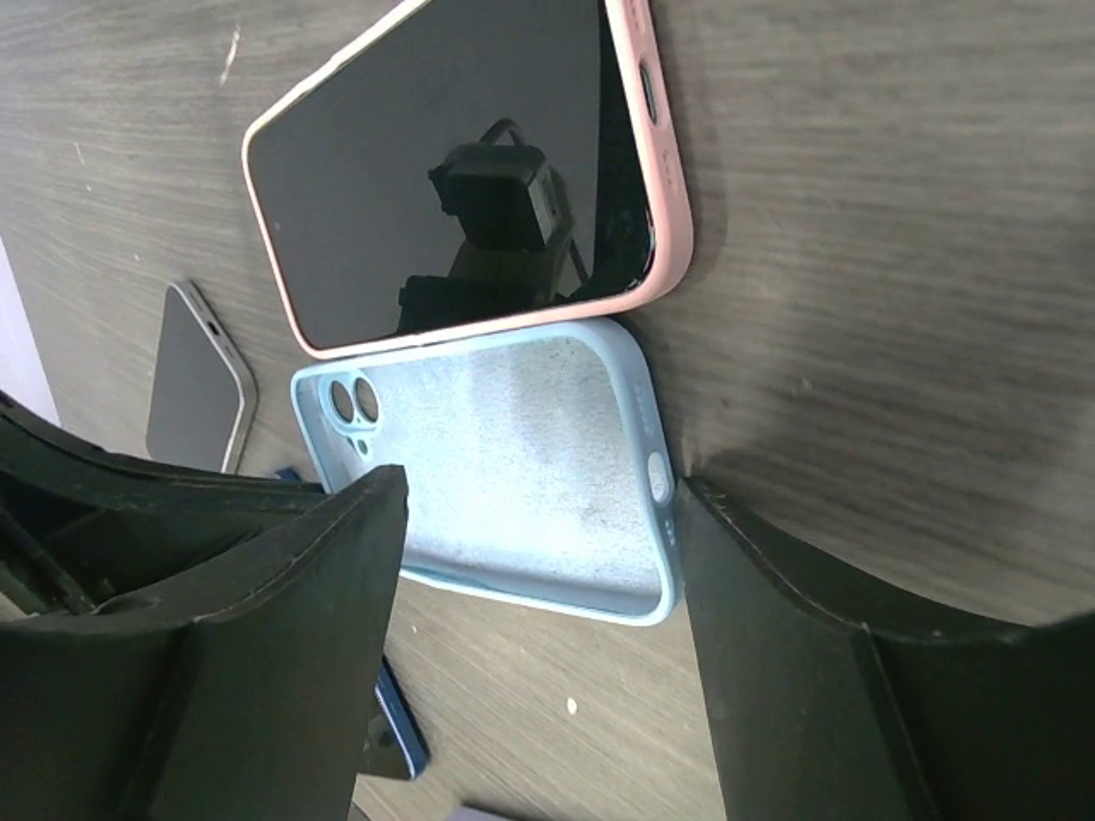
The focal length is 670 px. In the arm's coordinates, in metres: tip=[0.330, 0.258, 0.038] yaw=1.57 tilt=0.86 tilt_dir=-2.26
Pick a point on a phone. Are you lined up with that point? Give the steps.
Phone: at (473, 175)
Where the gripper would land, going straight down: (591, 463)
Error right in the picture ≈ -0.028 m
Error up in the picture ≈ 0.066 m
Picture right, in the arm's axes = (cos(yaw), sin(yaw)) = (cos(1.57), sin(1.57)) = (0.001, 1.000)
Picture up, in the arm's axes = (-sin(yaw), cos(yaw)) = (-1.000, 0.001)
Move = error right × picture right + error up × picture up = -0.028 × (0.001, 1.000) + 0.066 × (-1.000, 0.001) = (-0.066, -0.028) m
Target = tip + move = (0.330, 0.258) + (-0.066, -0.028) = (0.264, 0.230) m
Length of the move = √((-0.066)² + (-0.028)²) = 0.072 m
Lined up (within 0.02 m)? 0.072 ≥ 0.02, so no
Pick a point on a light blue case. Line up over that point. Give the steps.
Light blue case: at (526, 437)
Where the gripper would land, going straight down: (591, 463)
Error right in the picture ≈ -0.021 m
Error up in the picture ≈ 0.001 m
Picture right, in the arm's axes = (cos(yaw), sin(yaw)) = (cos(1.57), sin(1.57)) = (0.001, 1.000)
Picture up, in the arm's axes = (-sin(yaw), cos(yaw)) = (-1.000, 0.001)
Move = error right × picture right + error up × picture up = -0.021 × (0.001, 1.000) + 0.001 × (-1.000, 0.001) = (-0.001, -0.021) m
Target = tip + move = (0.330, 0.258) + (-0.001, -0.021) = (0.329, 0.237) m
Length of the move = √((-0.001)² + (-0.021)²) = 0.021 m
Lined up before moving (within 0.02 m)? 0.021 ≥ 0.02, so no
